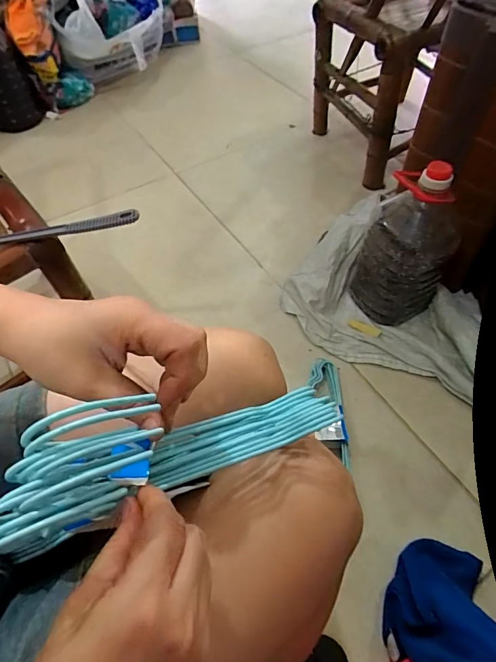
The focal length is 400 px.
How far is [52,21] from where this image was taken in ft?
4.134

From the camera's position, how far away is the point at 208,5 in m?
2.034

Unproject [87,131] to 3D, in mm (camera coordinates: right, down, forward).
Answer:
(-562, -697, 1405)

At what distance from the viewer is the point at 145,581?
17.4 cm

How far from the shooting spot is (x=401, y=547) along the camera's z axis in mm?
638

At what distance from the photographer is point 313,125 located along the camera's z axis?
4.483 ft

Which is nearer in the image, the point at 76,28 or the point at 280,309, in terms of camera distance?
the point at 280,309

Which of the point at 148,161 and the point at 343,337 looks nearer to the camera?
the point at 343,337

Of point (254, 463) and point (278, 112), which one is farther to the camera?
point (278, 112)

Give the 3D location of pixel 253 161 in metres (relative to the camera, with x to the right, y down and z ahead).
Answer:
(0.019, -0.547, 1.296)

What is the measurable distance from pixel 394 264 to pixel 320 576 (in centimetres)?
60.5

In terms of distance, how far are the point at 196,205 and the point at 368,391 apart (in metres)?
0.690

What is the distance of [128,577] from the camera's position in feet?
0.578

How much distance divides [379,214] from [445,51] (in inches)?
10.81

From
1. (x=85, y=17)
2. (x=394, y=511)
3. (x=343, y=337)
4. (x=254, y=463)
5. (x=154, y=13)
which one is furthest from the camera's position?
(x=154, y=13)

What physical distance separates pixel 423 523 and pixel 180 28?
1.987 m

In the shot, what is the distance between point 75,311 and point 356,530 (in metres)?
0.262

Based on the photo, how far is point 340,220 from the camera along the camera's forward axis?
38.72 inches

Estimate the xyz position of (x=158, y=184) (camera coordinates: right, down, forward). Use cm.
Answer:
(-27.1, -44.6, 121.9)

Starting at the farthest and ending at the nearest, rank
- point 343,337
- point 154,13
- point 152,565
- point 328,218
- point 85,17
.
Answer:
1. point 154,13
2. point 85,17
3. point 328,218
4. point 343,337
5. point 152,565

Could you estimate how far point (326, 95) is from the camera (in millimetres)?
1192

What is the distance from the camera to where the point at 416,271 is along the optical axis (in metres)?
0.743

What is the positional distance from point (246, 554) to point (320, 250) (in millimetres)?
772
